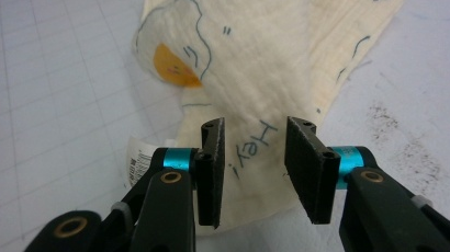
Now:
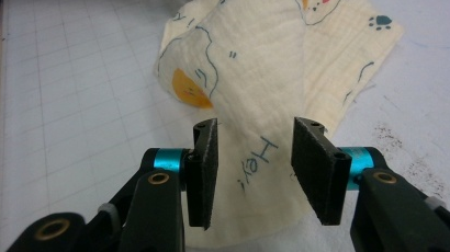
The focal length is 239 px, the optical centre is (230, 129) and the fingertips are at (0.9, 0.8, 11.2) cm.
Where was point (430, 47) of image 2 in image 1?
[430, 19]
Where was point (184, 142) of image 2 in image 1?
[166, 127]
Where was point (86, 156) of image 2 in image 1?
[59, 143]
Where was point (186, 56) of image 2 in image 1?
[171, 30]
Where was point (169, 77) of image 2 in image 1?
[150, 53]
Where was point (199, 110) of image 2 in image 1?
[184, 89]
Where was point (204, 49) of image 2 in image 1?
[194, 24]
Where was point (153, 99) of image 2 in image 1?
[131, 79]
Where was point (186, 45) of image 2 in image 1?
[170, 17]
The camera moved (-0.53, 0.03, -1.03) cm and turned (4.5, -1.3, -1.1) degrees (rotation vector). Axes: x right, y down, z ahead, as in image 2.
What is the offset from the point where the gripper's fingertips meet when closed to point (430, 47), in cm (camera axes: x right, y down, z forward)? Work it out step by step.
Same point in image 1: (430, 19)
Lens distortion: small
With the camera's turn undone = (430, 19) rotated by (-4.5, 1.3, 1.1) degrees = (435, 43)
Shift in x = 435 − 430 = 5 px, too small to triangulate
Estimated depth ≈ 18.8 cm
Right of the camera ≈ 15.9 cm
Down from the camera ≈ -6.5 cm
Offset = (right, down, depth) − fingertips = (15.9, -6.5, 18.8) − (0.9, 0.8, 11.2) = (15.0, -7.3, 7.6) cm
If I closed now, would that point be between the fingertips? no
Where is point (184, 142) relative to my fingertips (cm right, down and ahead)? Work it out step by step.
Same point in image 1: (166, 127)
Lens distortion: small, but there's too little parallax to triangulate reliably
Estimated depth ≈ 14.4 cm
Right of the camera = (x − centre x) × depth ÷ focal length = (184 − 230) × 14.4 ÷ 239 = -2.8 cm
Down from the camera = (y − centre y) × depth ÷ focal length = (142 − 129) × 14.4 ÷ 239 = 0.8 cm
Offset = (right, down, depth) − fingertips = (-2.8, 0.8, 14.4) − (0.9, 0.8, 11.2) = (-3.7, 0.0, 3.2) cm
If I closed now, would that point be between the fingertips? no
